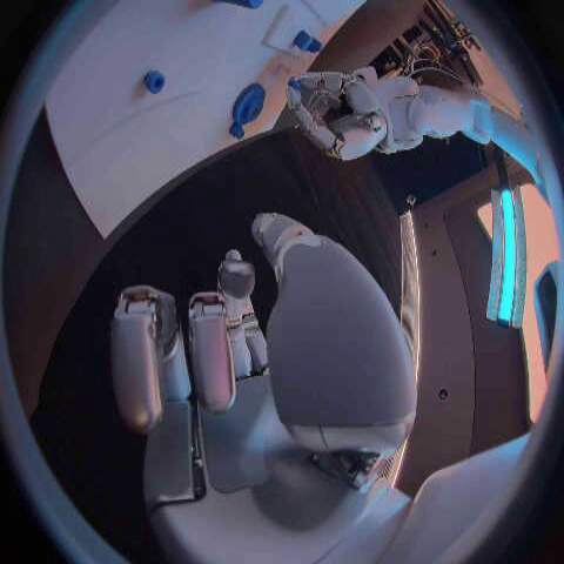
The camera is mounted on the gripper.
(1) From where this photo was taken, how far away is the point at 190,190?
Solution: Approximately 23.2 cm.
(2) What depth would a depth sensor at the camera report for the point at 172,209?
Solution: Somewhere near 21.0 cm.
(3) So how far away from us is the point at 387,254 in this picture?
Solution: It's about 159.2 cm away.
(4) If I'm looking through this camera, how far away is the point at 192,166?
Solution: The camera is 20.1 cm from the point at 192,166.
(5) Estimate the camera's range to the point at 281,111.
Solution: Around 28.8 cm.
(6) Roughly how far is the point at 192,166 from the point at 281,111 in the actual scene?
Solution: Estimated: 24.1 cm.
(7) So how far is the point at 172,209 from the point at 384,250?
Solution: About 192.9 cm apart.
